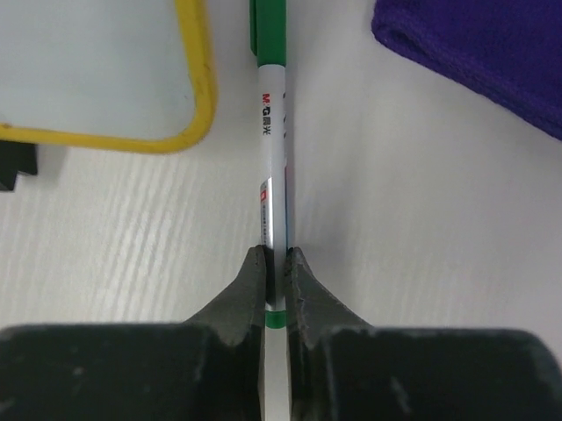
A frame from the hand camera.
**how much behind the point at (390, 386) is the point at (183, 60)**
6.2 centimeters

**how far away is the point at (507, 68) from the point at (338, 317)**
11.3 centimeters

**What is the direct line distance between the point at (293, 117) and the point at (137, 134)?**
6.0 centimeters

**Which is further into the scene, the point at (137, 134) or the point at (188, 185)?**
The point at (188, 185)

**What is the distance between the camera and the point at (507, 68)?**
13.3 centimeters

**How far off is the point at (390, 386) from the point at (188, 185)?**
13.1 centimeters

**Depth of the point at (293, 117) minus depth of the point at (338, 317)?**
6.8 centimeters

